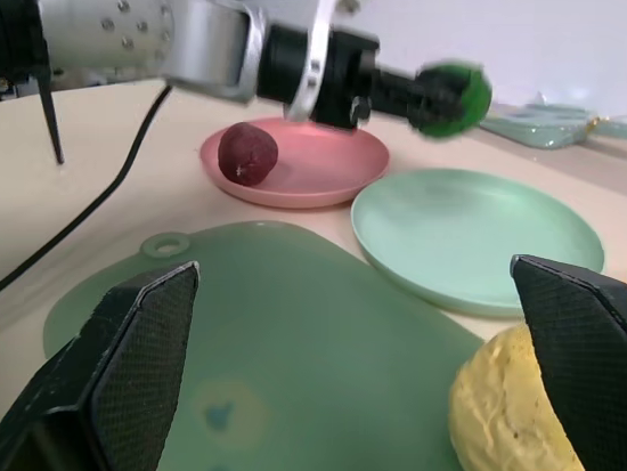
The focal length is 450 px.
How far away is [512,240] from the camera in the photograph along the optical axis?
371mm

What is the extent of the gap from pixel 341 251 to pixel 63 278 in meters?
0.20

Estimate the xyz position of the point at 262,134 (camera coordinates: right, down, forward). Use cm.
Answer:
(-4.7, -9.5, 42.7)

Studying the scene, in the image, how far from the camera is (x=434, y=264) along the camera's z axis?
0.34m

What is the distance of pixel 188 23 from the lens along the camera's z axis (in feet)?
0.84

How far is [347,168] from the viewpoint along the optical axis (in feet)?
1.56

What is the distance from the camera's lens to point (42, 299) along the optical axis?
0.29 metres

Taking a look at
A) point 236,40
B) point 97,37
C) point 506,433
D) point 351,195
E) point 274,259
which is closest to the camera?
point 506,433

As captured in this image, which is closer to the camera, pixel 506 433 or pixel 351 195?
pixel 506 433

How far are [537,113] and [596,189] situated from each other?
19.4 centimetres

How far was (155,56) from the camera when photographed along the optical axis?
254mm

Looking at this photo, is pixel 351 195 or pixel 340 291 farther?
pixel 351 195

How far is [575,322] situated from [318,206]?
1.087 feet

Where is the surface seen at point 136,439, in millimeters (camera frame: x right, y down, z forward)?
(-26, 31, 66)

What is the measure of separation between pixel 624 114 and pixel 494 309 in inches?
19.76

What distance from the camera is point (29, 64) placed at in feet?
0.71

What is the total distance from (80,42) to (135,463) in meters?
0.22

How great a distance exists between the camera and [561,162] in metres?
0.54

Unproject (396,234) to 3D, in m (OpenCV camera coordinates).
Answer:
(0.068, -0.001, 0.372)

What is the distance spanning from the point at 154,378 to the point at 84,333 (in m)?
0.01

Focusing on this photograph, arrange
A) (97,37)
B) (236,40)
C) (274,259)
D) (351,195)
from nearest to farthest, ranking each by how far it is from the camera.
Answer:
1. (97,37)
2. (236,40)
3. (274,259)
4. (351,195)

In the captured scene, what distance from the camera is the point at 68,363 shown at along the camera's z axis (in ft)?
0.20

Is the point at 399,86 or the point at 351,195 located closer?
the point at 399,86
